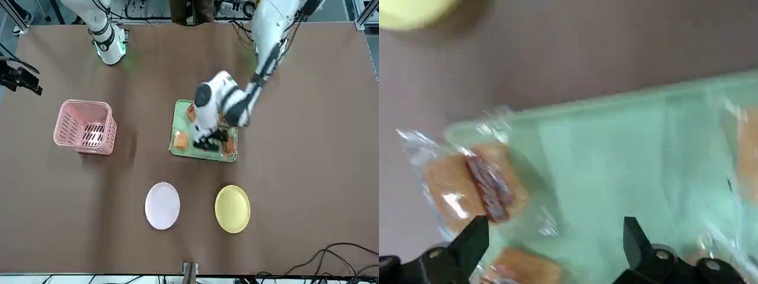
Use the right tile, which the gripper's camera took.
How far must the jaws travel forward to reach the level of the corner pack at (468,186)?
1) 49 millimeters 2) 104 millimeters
1
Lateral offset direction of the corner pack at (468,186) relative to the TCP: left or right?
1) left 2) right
1
